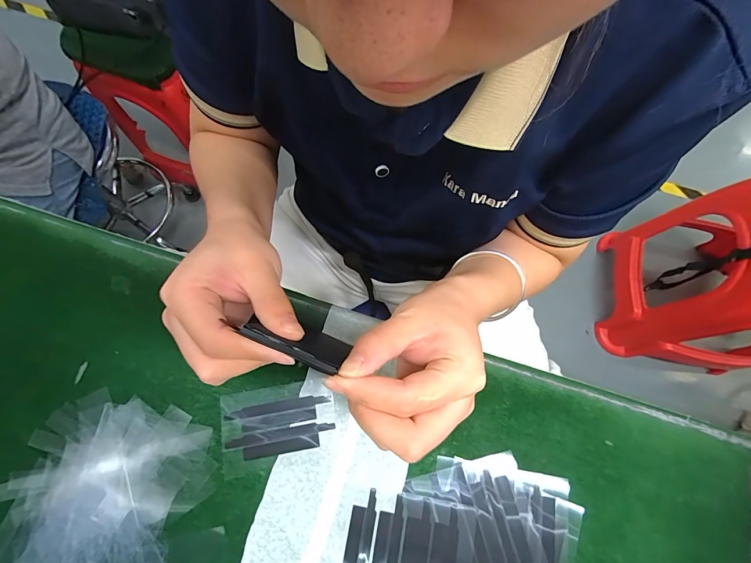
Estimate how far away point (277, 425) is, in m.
0.247
